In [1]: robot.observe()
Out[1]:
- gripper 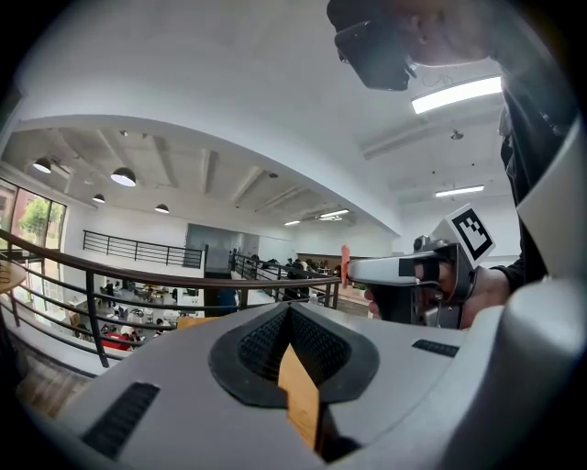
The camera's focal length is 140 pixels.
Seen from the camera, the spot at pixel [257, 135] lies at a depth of 1.07m.
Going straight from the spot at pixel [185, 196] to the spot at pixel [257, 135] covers 5.32m.
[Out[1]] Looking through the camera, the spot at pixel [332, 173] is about 1.65m away.
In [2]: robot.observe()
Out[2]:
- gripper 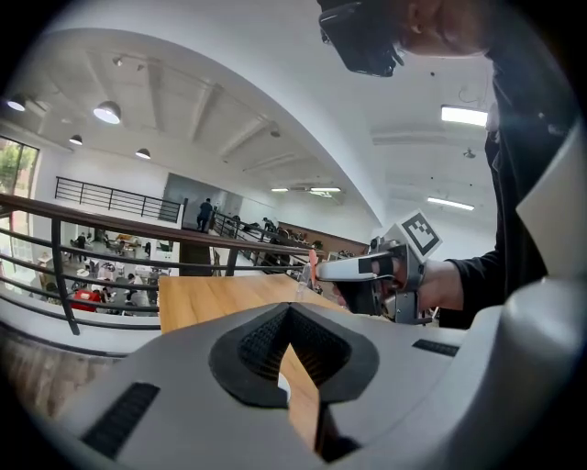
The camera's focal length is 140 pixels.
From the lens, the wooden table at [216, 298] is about 0.60m away.
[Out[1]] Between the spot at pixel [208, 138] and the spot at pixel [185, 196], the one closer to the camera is the spot at pixel [208, 138].
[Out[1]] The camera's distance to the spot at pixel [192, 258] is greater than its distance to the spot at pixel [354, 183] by 2.75m.
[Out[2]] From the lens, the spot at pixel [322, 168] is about 3.95m away.
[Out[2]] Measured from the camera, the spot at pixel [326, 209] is 5.38m away.
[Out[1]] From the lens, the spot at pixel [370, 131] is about 1.83m away.
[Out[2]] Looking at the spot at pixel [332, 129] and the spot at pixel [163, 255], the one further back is the spot at pixel [163, 255].
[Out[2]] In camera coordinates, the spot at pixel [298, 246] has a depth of 2.10m.
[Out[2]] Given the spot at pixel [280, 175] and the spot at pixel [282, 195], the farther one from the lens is the spot at pixel [282, 195].
